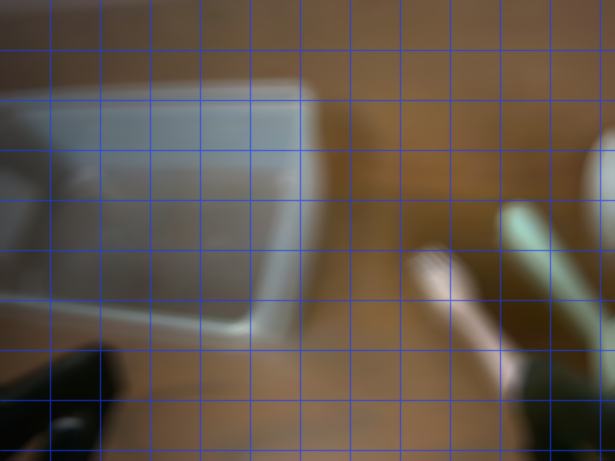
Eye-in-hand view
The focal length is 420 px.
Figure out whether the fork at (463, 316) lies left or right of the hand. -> Right
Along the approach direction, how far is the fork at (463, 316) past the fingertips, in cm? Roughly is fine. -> Approximately 18 centimeters
